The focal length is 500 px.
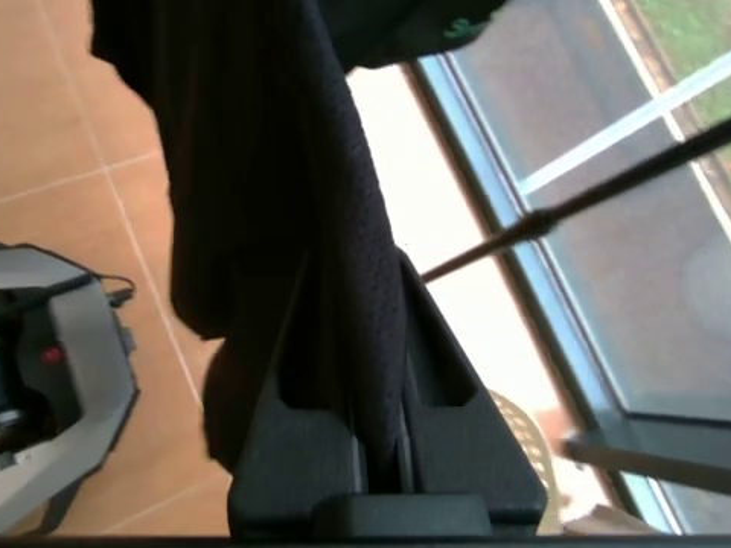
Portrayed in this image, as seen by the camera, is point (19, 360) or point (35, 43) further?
point (35, 43)

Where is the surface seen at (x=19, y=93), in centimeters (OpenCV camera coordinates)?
(-90.7, -47.4, 118.5)

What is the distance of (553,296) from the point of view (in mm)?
1528

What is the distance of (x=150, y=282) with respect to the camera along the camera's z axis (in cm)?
121.6

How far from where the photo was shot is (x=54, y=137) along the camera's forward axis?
46.89 inches

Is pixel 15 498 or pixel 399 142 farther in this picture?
pixel 399 142

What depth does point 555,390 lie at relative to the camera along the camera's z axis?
151.8 centimetres

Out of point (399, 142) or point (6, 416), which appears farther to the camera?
point (399, 142)

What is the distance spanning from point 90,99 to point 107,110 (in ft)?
0.170

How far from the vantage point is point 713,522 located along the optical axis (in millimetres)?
1212

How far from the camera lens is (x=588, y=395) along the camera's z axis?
1.486m

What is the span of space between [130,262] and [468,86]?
111.7 centimetres

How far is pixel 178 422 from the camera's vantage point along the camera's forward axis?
1.196 metres

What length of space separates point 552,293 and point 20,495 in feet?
4.650

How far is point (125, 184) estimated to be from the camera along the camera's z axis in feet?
4.045

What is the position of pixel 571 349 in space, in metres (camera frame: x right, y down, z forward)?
(0.601, 0.224, 1.510)

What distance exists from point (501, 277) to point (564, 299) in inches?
7.69

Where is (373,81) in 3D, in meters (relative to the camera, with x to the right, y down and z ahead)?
(0.020, -0.603, 1.547)

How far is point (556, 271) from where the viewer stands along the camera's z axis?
1.545 metres

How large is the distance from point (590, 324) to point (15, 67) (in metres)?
1.772

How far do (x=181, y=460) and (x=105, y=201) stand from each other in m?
0.692
